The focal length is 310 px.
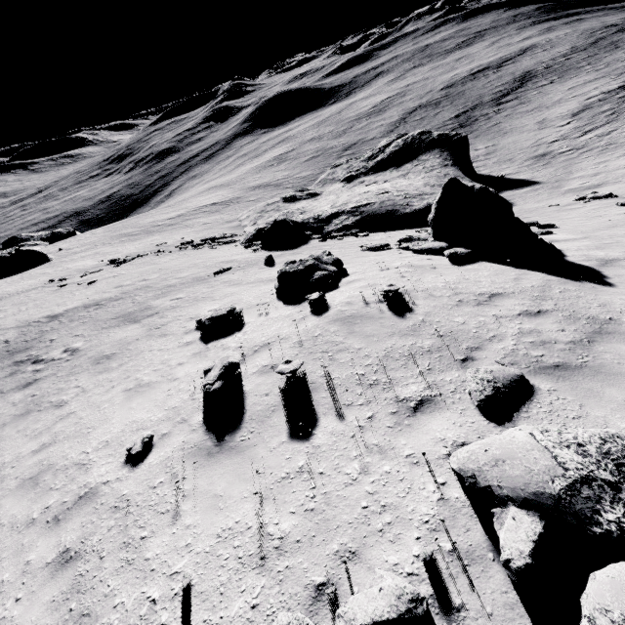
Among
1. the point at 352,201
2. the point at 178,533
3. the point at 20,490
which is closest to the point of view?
the point at 178,533

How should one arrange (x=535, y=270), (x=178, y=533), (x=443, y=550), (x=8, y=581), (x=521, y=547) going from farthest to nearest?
(x=535, y=270)
(x=8, y=581)
(x=178, y=533)
(x=443, y=550)
(x=521, y=547)

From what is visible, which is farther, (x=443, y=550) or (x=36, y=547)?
(x=36, y=547)

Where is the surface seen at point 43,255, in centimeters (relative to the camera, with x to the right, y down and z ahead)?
(-3140, -667, 3647)

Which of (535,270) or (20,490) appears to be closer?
(20,490)

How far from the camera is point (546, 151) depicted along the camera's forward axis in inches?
1304

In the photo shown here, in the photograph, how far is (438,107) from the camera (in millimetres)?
59656

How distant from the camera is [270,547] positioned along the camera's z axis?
3531 mm

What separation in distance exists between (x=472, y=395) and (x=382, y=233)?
1778 cm

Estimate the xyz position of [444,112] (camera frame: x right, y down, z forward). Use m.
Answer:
(23.91, -36.09, 56.47)

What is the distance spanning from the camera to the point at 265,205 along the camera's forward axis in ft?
121

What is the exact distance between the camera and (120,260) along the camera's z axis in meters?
27.3

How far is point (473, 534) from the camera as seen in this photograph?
3.17 meters

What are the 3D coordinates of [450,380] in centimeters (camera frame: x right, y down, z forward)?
(236, 116, 534)

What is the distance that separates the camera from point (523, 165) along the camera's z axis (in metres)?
32.2

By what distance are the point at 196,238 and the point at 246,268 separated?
62.6 feet

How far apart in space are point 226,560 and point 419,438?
2.80 m

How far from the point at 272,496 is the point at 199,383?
3860 mm

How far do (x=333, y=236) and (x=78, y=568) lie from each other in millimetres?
20194

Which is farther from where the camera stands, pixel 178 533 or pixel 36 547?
pixel 36 547

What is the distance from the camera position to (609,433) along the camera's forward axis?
11.9ft

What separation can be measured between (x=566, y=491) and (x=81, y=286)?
26661 mm

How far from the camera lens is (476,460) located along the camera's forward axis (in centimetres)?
345
